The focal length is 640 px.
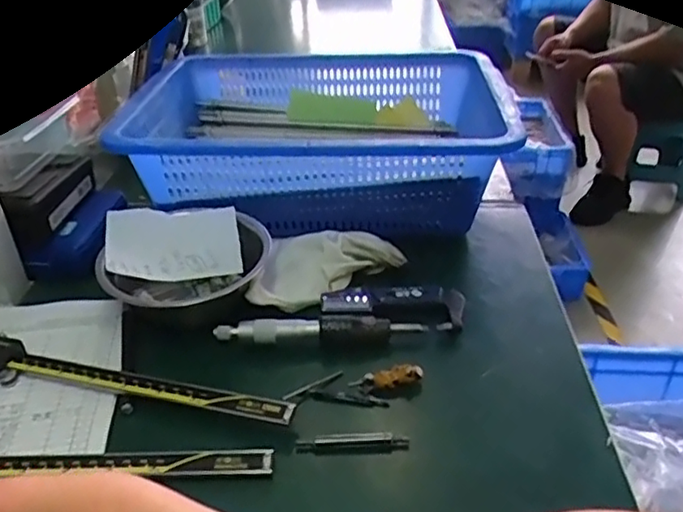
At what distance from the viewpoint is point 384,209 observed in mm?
540

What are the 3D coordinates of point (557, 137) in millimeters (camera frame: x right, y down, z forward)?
(549, -302, 1616)

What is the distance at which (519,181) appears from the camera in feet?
5.177

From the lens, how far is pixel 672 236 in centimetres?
175.6

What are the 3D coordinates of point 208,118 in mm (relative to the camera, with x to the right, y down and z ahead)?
(-140, -145, 671)

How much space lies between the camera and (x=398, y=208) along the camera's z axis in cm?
53.9

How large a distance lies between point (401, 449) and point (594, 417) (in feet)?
0.399

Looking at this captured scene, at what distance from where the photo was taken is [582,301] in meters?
1.515

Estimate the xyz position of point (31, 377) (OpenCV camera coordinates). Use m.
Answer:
(-0.212, 0.083, 0.435)

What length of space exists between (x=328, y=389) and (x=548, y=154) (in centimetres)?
121.9

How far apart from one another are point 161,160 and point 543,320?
0.325m

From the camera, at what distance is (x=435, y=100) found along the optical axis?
0.685 meters

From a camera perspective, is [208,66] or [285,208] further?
[208,66]

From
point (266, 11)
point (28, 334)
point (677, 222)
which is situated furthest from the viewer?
point (266, 11)

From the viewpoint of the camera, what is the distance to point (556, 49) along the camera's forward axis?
152.3 centimetres

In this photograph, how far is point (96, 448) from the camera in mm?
389

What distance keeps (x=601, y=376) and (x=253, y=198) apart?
473 millimetres

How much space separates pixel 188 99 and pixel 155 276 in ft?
0.870

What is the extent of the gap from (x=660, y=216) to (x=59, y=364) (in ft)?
5.576

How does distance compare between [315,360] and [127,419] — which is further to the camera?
[315,360]

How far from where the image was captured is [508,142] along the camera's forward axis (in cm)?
46.7

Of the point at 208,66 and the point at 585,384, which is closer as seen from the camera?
the point at 585,384

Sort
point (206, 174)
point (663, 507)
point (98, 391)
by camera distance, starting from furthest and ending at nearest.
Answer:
point (663, 507)
point (206, 174)
point (98, 391)
